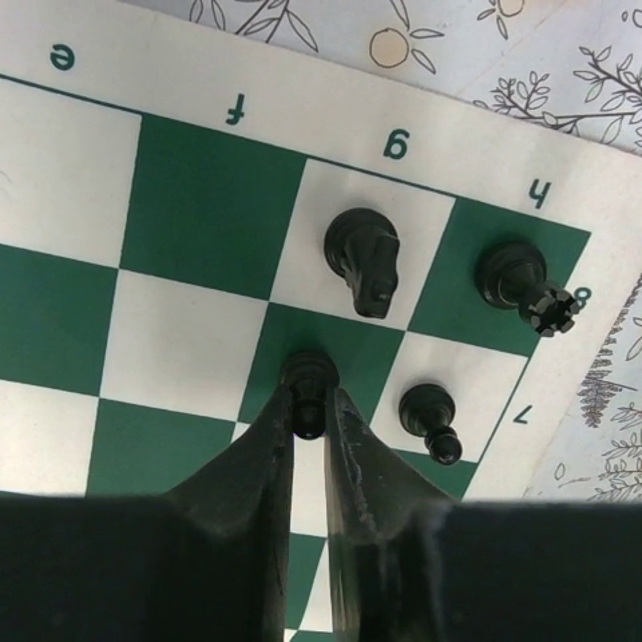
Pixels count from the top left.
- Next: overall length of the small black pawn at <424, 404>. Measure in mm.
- About 21 mm.
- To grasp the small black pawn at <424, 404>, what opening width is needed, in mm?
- Maybe 12 mm.
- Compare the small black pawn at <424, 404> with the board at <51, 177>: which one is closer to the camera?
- I'd say the board.
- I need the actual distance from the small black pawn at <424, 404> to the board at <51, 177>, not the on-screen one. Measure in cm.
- Around 10.8 cm.
